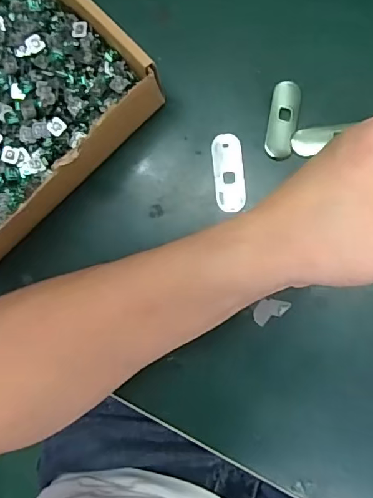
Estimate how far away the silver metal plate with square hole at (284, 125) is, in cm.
29.5
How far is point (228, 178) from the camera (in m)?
0.293
